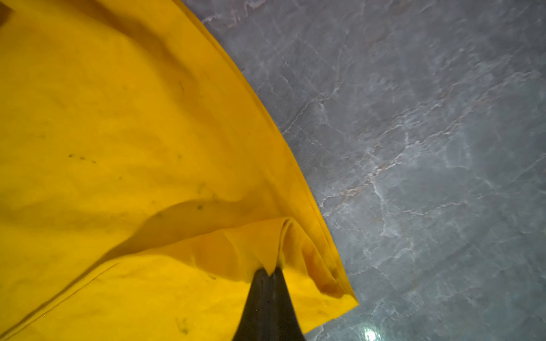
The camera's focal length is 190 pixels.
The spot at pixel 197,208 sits 0.125 meters from the camera.
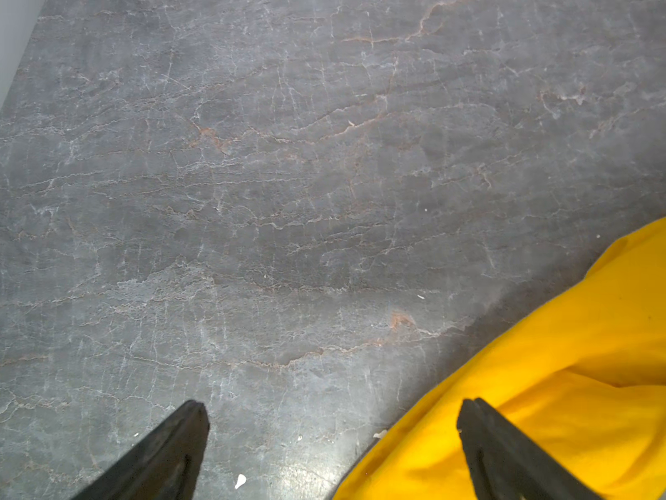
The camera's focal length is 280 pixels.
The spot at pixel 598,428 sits 0.178 meters from the camera.
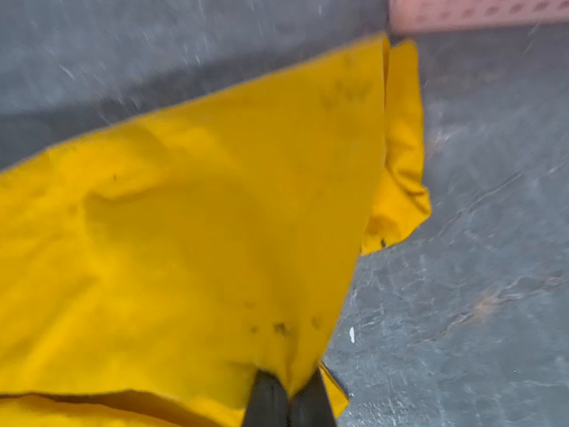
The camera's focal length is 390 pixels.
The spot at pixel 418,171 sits 0.250 meters from the camera.
